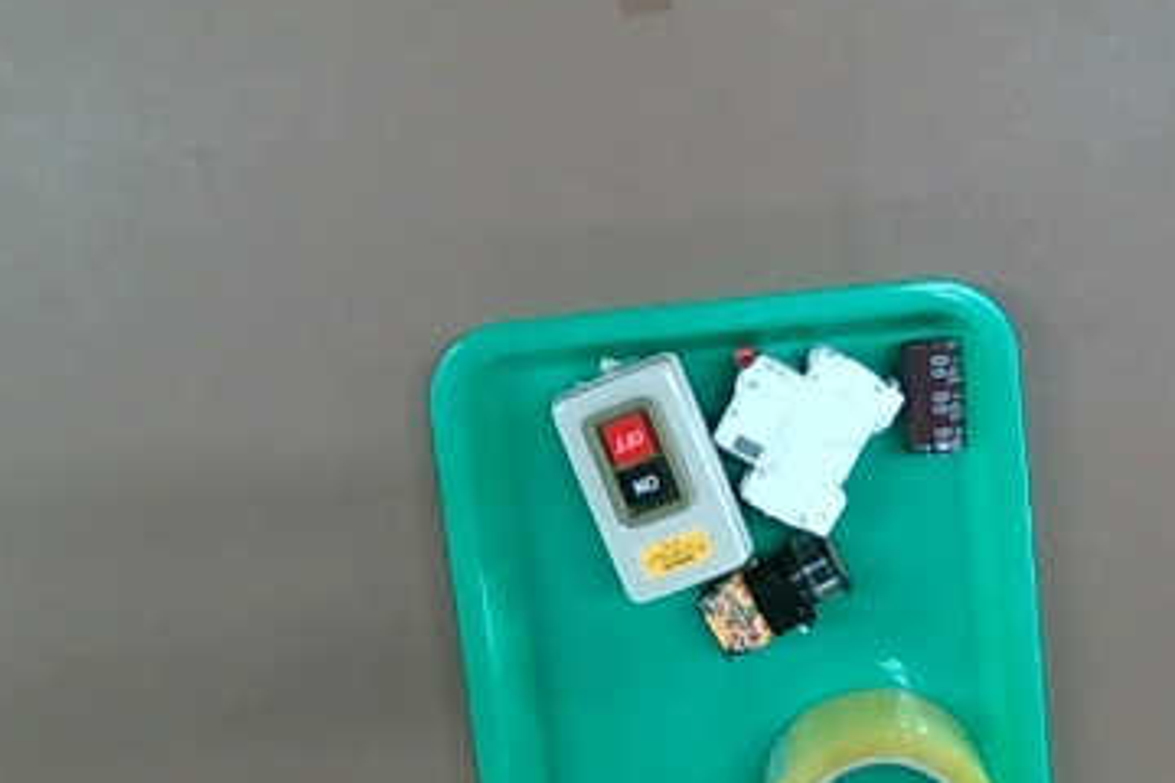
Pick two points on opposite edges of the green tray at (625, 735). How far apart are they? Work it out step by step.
Real size ≈ 26.4 cm
Edges: (469, 674), (1035, 619)
Size in pixels = √((1035 − 469)² + (674 − 619)²) = 569 px
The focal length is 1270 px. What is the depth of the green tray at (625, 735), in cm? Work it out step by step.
Distance from the camera = focal length × real size / size in pixels = 1270 × 26.4 / 569 = 58.9 cm
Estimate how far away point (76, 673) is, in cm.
61.0
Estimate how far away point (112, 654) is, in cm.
60.9
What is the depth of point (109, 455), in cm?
59.6
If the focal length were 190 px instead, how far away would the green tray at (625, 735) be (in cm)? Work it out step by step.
Distance from the camera = focal length × real size / size in pixels = 190 × 26.4 / 569 = 8.8 cm
